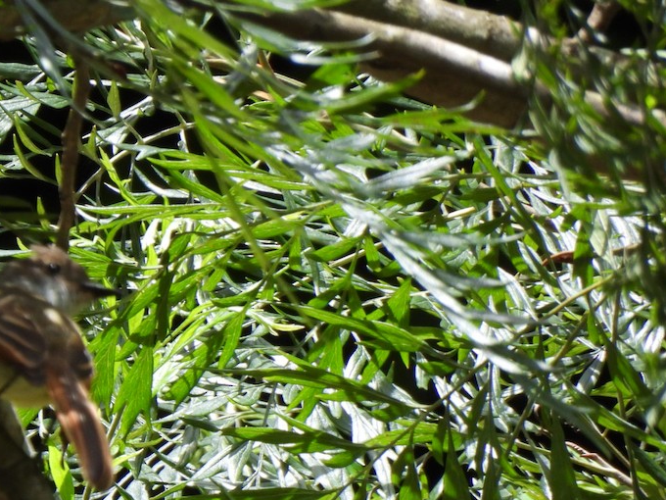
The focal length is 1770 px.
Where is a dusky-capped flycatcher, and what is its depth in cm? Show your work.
Pixel: (39, 348)
Opposite edges: (7, 264), (101, 489)
Apparent span = √((101 - 7)² + (489 - 264)²) = 244 px
Actual span ≈ 15.5 cm
Distance = focal length · actual span / apparent span = 1770 · 15.5 / 244 = 112.4 cm
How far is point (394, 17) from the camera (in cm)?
102.3
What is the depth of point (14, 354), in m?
1.092
